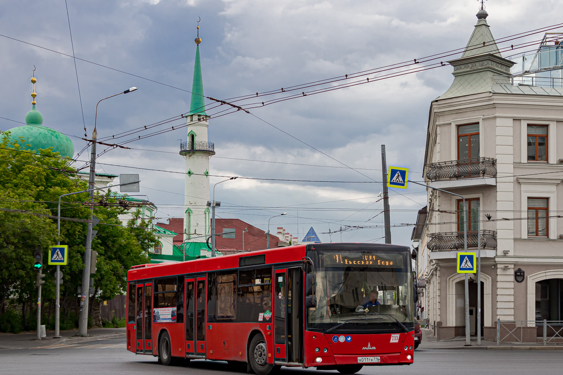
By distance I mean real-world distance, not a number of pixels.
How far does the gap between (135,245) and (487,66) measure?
2524 cm

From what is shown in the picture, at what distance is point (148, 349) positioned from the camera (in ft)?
69.2

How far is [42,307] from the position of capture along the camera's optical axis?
4621 centimetres

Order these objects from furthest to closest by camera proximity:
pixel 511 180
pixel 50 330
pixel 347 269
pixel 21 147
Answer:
pixel 21 147, pixel 50 330, pixel 511 180, pixel 347 269

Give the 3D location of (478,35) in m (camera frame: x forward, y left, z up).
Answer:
(37.88, -9.84, 7.59)

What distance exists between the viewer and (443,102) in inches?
1405

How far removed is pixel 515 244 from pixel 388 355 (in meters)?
21.4

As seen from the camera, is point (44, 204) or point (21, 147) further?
point (21, 147)

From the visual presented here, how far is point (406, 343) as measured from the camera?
14.9 metres

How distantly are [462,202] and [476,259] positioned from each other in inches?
112

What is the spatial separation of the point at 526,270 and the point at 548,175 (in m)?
4.44

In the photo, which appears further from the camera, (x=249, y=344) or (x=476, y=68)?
(x=476, y=68)

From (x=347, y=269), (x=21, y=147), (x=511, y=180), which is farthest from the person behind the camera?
(x=21, y=147)

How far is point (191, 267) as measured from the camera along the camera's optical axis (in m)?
18.9

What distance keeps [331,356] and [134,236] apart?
37907mm

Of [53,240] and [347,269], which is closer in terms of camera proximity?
[347,269]

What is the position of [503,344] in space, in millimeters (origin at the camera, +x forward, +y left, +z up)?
(32013, -9381, -6640)

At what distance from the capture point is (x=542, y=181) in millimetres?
34407

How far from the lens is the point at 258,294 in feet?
53.1

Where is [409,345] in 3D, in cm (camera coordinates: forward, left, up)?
(1489, -251, -312)

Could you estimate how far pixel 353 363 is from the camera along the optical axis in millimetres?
14441

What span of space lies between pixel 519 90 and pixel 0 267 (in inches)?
982

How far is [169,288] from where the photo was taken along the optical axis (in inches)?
786
